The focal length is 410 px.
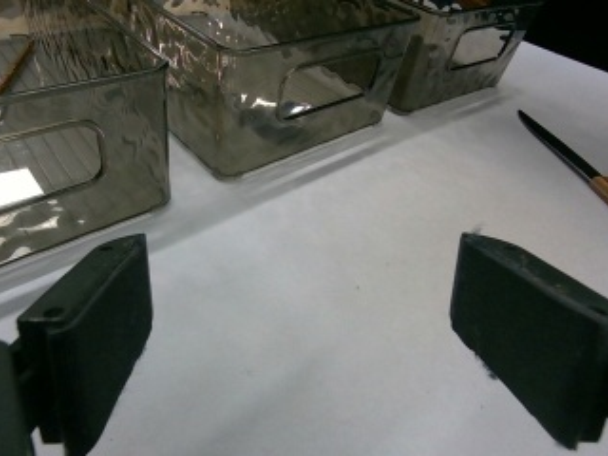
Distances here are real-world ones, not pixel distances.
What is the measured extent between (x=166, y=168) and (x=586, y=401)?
0.183m

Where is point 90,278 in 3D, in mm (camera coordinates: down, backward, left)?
(9, -72, 39)

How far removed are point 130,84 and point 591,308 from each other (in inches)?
6.36

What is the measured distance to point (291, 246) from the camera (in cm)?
21.1

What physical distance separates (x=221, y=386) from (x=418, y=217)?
15.1 centimetres

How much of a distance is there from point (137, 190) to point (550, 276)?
173 mm

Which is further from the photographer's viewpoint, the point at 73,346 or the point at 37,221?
the point at 37,221

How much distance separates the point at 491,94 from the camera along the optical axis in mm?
398

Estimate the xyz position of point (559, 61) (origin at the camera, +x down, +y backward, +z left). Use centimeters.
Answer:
(-19.4, -50.3, -29.6)

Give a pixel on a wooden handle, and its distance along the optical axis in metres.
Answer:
[597,185], 0.293 metres

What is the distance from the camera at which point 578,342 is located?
0.225ft

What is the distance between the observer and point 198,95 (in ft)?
0.722

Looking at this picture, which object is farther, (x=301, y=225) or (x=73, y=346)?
(x=301, y=225)

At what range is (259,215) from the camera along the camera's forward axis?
8.80 inches

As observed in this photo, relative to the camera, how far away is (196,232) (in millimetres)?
207

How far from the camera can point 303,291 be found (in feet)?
0.627

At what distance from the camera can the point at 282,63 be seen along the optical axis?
211 mm

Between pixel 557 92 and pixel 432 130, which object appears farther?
pixel 557 92
